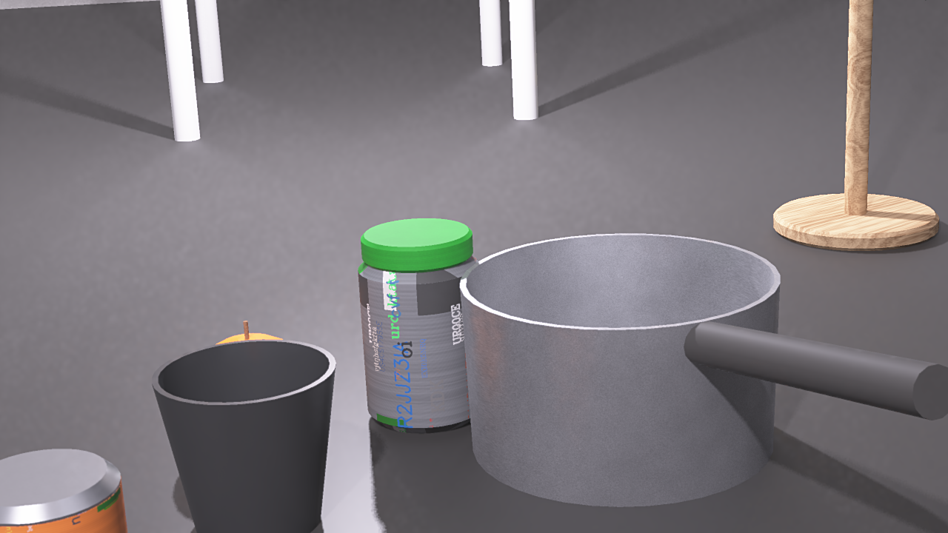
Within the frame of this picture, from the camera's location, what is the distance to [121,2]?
299.6 cm

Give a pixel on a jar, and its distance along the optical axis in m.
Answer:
(415,323), 0.833 m

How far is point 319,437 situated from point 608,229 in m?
0.564

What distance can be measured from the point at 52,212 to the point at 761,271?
0.785 metres

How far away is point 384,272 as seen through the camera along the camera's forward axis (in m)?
0.835

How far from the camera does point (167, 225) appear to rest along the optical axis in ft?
4.354

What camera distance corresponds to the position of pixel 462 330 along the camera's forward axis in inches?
33.24

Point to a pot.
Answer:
[647,380]

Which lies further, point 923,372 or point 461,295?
point 461,295

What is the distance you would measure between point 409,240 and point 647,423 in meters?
0.178

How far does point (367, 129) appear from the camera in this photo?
66.35 inches

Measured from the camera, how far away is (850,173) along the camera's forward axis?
119.6 centimetres

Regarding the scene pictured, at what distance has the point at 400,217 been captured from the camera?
1317mm

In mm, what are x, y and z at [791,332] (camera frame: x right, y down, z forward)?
(208, 43, 992)

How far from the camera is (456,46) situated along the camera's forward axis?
2.246 metres

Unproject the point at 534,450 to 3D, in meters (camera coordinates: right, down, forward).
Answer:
(0.031, 0.093, 0.766)

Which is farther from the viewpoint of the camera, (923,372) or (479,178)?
(479,178)

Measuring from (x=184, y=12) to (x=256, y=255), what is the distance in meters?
0.510

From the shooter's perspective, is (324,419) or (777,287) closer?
(324,419)
